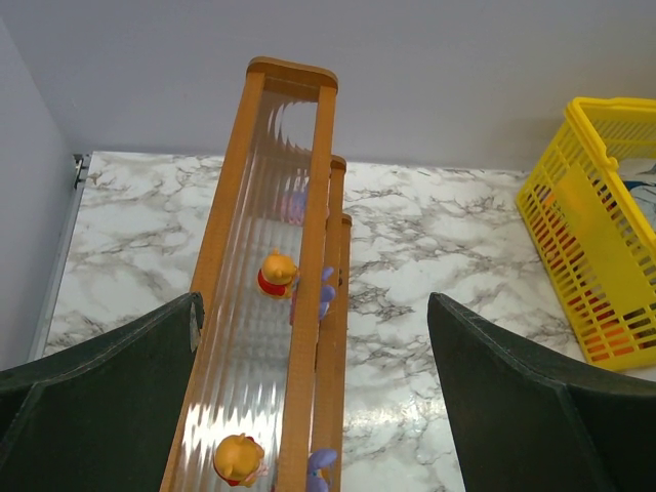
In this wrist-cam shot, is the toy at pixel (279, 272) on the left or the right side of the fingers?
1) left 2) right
1) left
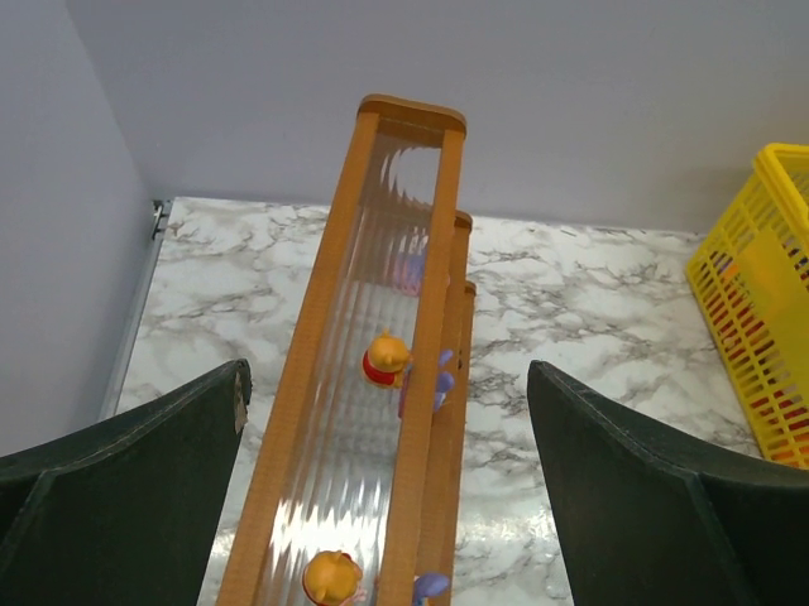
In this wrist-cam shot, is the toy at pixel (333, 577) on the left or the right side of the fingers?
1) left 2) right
1) left
